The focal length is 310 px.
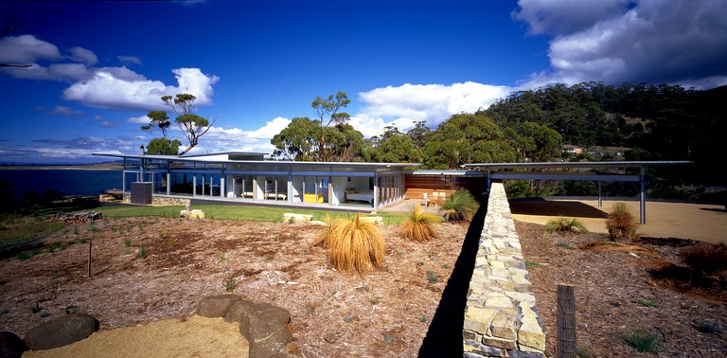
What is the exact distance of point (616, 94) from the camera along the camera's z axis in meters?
60.3

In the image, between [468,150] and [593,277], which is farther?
[468,150]

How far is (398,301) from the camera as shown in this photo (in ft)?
15.1

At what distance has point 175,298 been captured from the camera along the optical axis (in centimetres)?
497

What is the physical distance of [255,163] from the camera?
18.0 metres

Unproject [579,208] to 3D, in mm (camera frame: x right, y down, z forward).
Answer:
(10286, 1418, 14586)

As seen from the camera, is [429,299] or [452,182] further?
[452,182]

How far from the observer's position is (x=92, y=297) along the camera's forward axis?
5055mm

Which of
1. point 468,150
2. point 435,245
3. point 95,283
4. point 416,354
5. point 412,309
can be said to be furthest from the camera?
point 468,150

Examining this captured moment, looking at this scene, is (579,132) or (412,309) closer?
(412,309)

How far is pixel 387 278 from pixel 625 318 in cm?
323

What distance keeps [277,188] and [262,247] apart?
12078 mm

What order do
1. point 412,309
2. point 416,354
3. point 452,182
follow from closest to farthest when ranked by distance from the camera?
1. point 416,354
2. point 412,309
3. point 452,182

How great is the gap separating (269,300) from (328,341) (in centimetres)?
143

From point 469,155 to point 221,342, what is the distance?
2197 centimetres

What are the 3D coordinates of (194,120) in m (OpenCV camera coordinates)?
(-20.31, -7.00, 36.88)

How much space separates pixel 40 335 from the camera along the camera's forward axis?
3.88 metres

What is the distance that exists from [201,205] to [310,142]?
47.2 feet

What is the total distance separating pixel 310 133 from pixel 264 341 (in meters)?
26.9

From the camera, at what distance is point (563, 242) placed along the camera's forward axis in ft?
23.8

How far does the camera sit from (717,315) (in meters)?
3.68

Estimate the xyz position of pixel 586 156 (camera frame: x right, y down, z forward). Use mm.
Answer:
(24006, -2396, 33031)

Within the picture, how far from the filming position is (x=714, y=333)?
3287 mm
